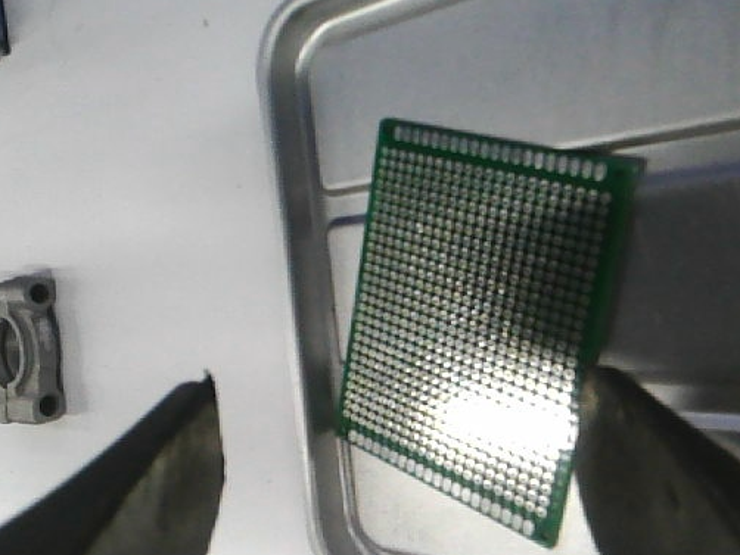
- Turning the image 90 degrees counterclockwise, in which half would the silver-grey tray at 677,30 land, top or bottom?
Options: bottom | top
- top
- With pixel x increasing to the right, is the image centre's x minus the silver-grey tray at 677,30's x-coordinate positive or negative?
Options: negative | positive
- negative
